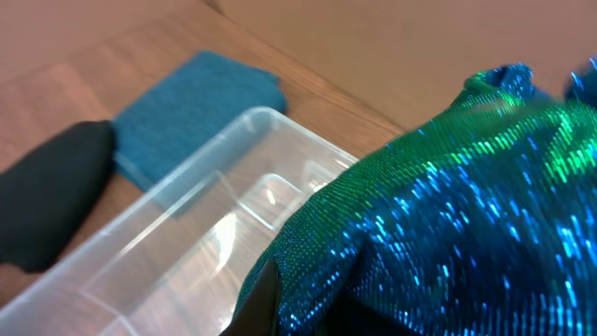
distance from camera to the point at (361, 283)? Roughly is fine.
=> 7cm from the camera.
Check if the point at (207, 36) is closer to camera than the point at (48, 250). True or false?
=> False
How far would I have to move to get from the point at (207, 36) to the point at (428, 209) in a straight line? Roughly is fine.
=> They're about 78cm apart.
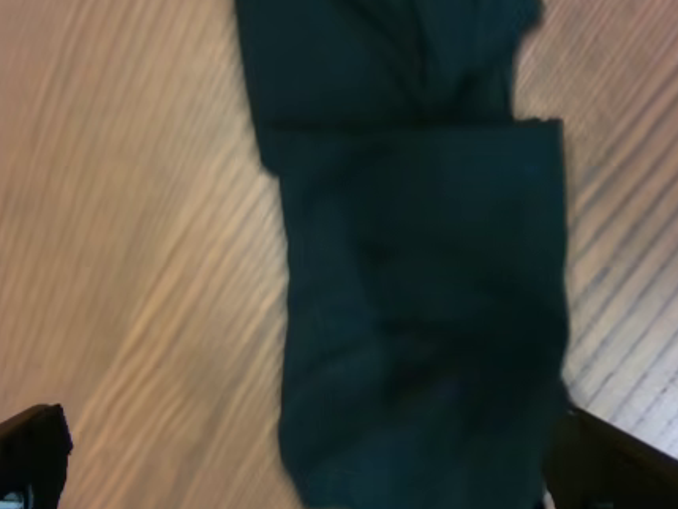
distance from camera to the point at (43, 157)? Roughly is fine.
=> 31cm from the camera.
How far would I have to move to get from the point at (24, 116) to the point at (386, 323) in a straight line? Roughly is fine.
=> They're about 25cm apart.
